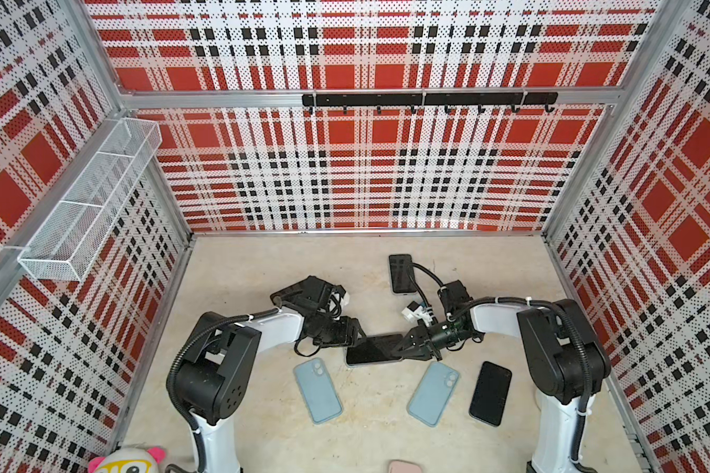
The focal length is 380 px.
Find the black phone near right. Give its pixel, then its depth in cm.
(490, 394), 89.8 cm
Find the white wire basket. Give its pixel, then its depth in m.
(65, 247), 0.694 m
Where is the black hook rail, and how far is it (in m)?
(377, 100), 0.883 m
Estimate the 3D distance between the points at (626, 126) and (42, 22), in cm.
126.4
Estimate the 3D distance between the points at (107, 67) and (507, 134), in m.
0.967
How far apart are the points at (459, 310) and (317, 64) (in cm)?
63.0
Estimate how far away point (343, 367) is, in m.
0.942
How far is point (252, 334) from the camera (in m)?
0.535
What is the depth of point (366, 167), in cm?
110.4
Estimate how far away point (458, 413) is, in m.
0.875
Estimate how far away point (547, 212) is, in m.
1.213
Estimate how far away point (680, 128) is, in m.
0.781
